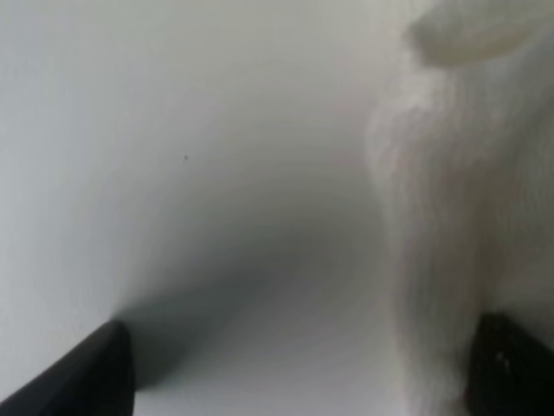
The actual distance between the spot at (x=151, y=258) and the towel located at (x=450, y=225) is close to 6.4 cm.
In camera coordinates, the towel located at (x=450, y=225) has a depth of 11.2 cm.
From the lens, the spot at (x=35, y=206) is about 10.9 cm away.
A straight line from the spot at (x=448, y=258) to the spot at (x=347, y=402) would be 4.3 cm long.
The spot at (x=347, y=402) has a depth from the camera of 12.7 cm.
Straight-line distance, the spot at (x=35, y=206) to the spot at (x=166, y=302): 3.4 cm.
